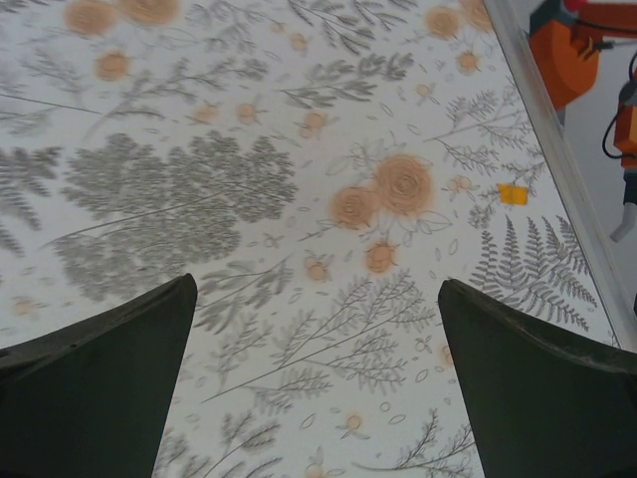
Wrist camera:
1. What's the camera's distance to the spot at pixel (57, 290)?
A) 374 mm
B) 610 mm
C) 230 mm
C
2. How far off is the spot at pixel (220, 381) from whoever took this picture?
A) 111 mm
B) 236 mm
B
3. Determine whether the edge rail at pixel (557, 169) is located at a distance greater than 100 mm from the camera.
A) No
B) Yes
B
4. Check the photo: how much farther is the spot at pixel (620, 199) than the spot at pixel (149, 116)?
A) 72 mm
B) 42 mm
A
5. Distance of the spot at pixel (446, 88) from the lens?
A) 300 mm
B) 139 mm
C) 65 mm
A
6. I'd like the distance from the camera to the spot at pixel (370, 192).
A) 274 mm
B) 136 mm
A
